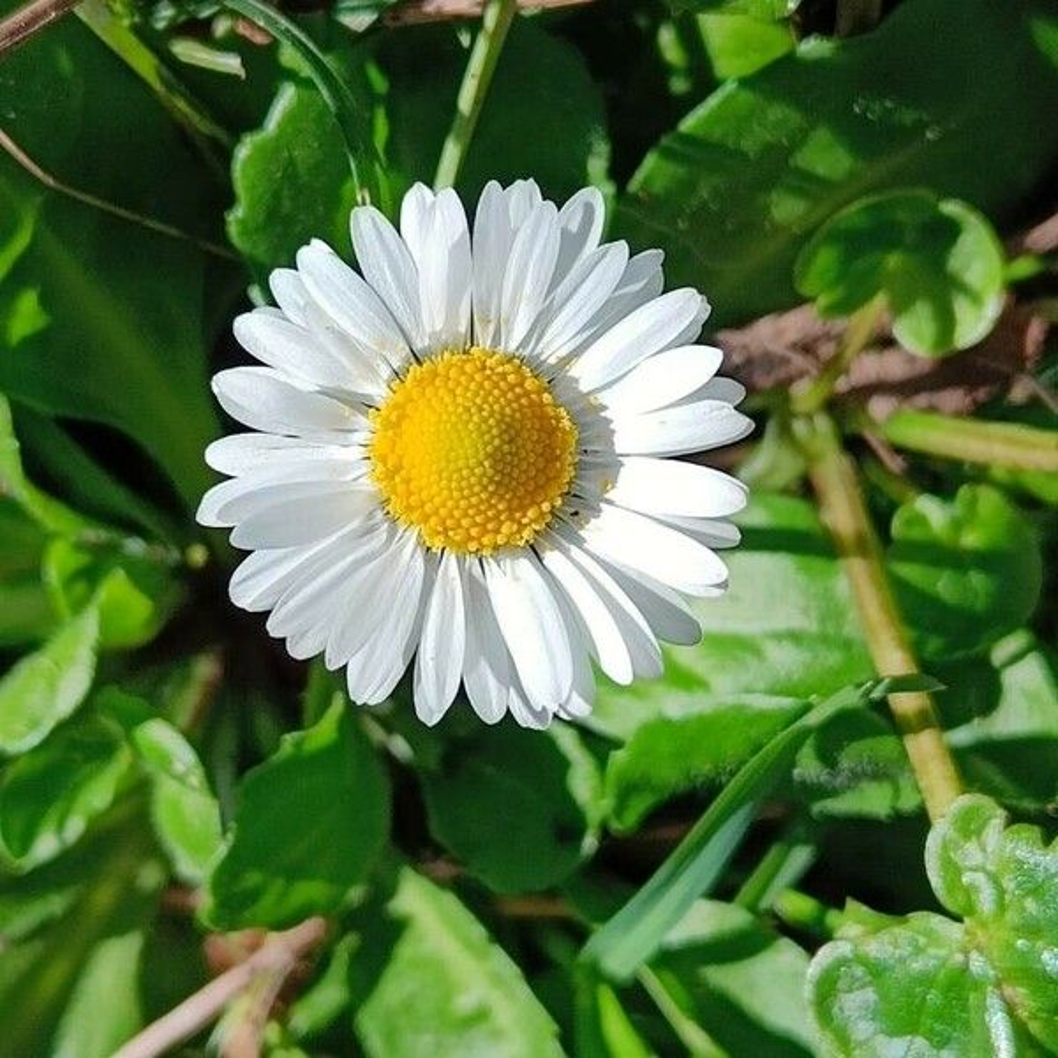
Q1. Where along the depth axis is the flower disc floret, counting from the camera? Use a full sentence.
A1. In camera coordinates, the flower disc floret has a depth of 101 mm.

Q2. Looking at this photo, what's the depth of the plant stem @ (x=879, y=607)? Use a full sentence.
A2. The plant stem @ (x=879, y=607) lies at roughly 110 mm from the camera.

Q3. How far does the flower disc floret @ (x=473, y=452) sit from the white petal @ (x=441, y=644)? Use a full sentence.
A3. Measured point to point, the white petal @ (x=441, y=644) and the flower disc floret @ (x=473, y=452) are 8 mm apart.

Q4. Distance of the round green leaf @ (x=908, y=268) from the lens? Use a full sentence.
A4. The depth of the round green leaf @ (x=908, y=268) is 113 mm.

